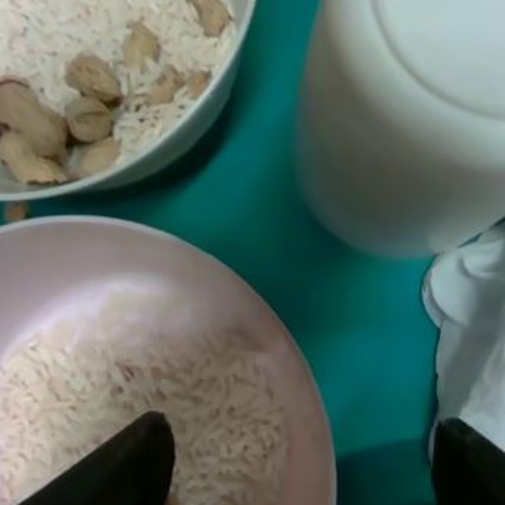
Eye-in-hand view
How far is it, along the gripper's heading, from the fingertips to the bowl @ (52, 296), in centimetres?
4.6

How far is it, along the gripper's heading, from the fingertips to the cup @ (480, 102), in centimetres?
0.9

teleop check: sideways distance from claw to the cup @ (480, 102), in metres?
0.028 right

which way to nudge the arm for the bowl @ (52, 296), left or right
left

